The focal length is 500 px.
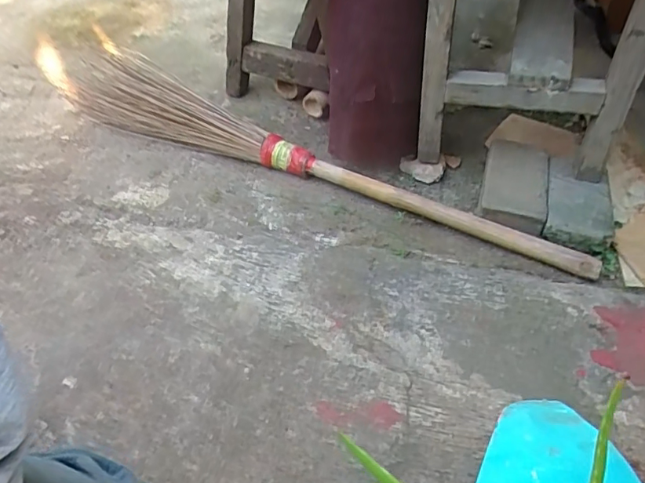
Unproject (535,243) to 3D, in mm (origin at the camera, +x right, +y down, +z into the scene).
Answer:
(344, 3, 815)

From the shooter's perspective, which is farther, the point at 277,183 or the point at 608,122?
the point at 277,183

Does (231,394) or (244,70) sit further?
(244,70)

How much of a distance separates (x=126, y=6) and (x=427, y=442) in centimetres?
154.1

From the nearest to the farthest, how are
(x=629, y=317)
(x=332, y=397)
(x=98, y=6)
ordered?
(x=332, y=397)
(x=629, y=317)
(x=98, y=6)

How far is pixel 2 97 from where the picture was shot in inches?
48.14

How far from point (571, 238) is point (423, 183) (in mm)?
281

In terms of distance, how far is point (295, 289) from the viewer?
29.97 inches

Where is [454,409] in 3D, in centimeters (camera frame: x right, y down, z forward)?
(16.4, 20.9, 62.6)

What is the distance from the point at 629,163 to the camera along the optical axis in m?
0.963

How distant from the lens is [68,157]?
1058 millimetres

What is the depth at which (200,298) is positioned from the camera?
0.755 metres

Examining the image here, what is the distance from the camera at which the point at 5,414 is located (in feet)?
0.668

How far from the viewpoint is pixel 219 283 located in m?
0.780

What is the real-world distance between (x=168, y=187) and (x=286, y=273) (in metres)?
0.339

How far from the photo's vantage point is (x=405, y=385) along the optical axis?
646 millimetres

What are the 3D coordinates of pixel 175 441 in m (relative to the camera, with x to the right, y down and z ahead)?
(-0.174, 0.236, 0.597)

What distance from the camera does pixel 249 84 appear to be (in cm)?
121.6

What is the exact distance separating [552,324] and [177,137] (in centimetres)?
78.3

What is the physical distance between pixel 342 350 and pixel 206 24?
1.115 metres

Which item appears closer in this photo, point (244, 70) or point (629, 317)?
point (629, 317)

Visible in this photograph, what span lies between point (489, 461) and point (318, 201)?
0.626 m

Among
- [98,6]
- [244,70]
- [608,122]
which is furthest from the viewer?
[98,6]
